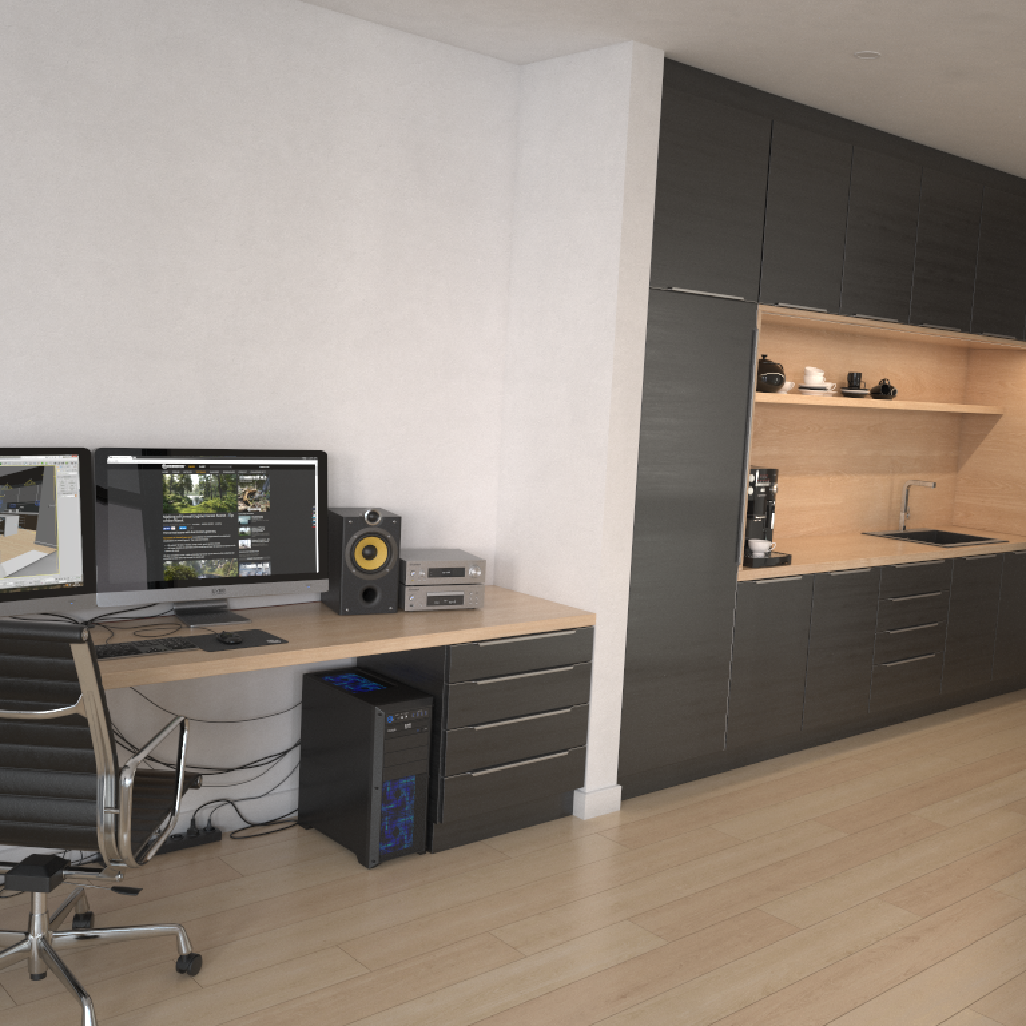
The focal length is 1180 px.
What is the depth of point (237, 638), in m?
3.44
